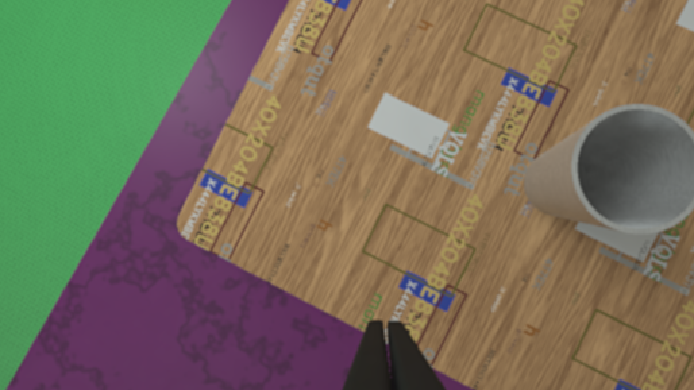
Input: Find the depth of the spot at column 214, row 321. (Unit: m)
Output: 0.254m.
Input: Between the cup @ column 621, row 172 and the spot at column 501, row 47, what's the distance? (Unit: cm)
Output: It comes to 12.8cm.
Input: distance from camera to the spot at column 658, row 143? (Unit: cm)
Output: Estimated at 18.7cm.
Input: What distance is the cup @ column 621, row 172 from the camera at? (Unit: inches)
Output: The camera is 8.4in from the cup @ column 621, row 172.
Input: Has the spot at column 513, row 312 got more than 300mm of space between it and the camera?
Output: No
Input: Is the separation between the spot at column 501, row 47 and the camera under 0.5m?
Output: Yes
